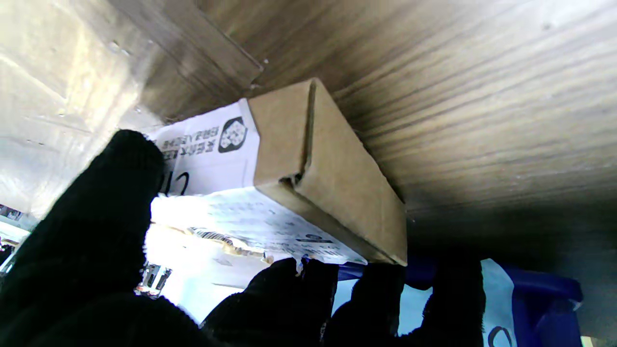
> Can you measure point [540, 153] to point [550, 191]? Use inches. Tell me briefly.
Point [540, 153] and point [550, 191] sit about 1.1 in from each other.
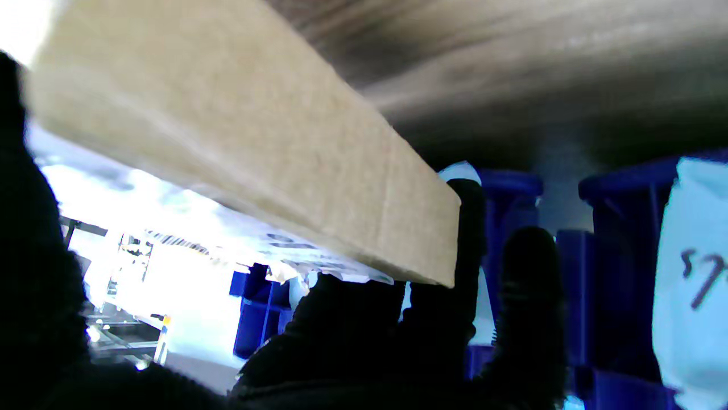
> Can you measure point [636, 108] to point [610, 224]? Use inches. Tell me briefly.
Point [636, 108] and point [610, 224] sit about 2.7 in from each other.
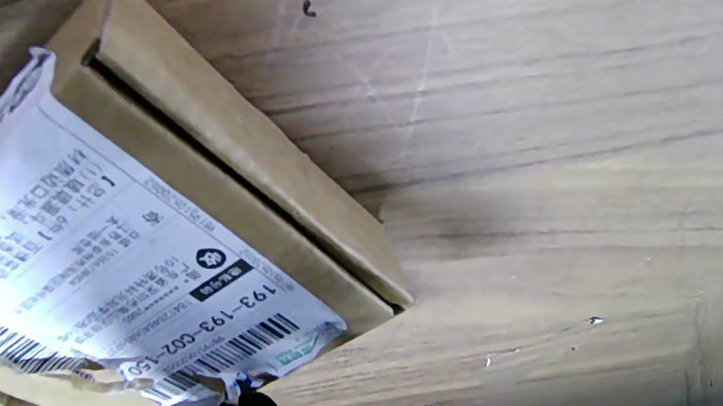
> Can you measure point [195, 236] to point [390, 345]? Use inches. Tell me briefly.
Point [195, 236] and point [390, 345] sit about 5.0 in from each other.
